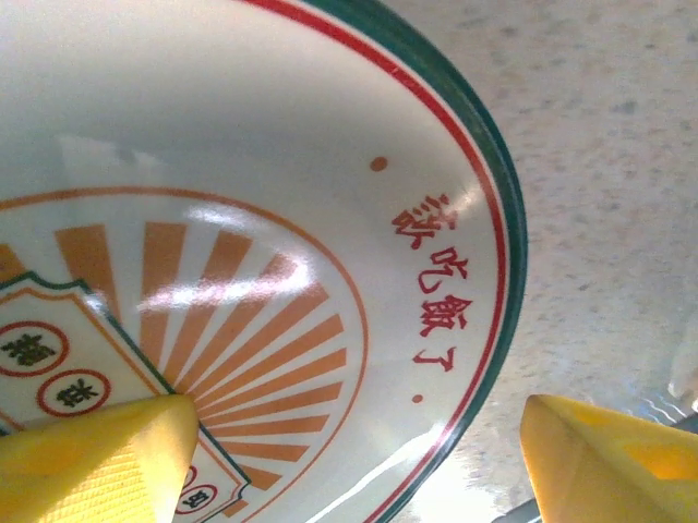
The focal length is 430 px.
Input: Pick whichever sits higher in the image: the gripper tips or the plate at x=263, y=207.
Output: the plate at x=263, y=207
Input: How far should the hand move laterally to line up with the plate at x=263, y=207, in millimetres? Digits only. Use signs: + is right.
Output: -16
